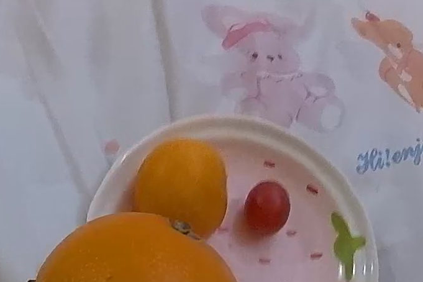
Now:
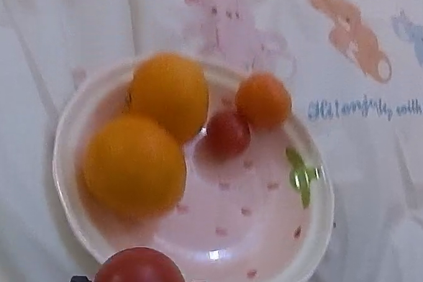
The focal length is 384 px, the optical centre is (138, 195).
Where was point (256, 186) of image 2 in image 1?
[298, 258]
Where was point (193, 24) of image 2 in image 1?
[232, 74]
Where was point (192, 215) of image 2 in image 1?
out of view
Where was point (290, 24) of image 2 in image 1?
[337, 60]
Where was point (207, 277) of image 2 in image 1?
out of view
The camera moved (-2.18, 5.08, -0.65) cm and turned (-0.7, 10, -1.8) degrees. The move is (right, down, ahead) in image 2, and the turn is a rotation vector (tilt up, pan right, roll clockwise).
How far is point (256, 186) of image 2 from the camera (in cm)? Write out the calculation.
Match in image 1: (298, 258)
Lens distortion: too large to triangulate
Depth by eye: about 27.8 cm
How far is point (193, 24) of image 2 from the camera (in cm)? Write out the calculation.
Match in image 1: (232, 74)
Lens distortion: too large to triangulate
Depth by eye: about 32.1 cm
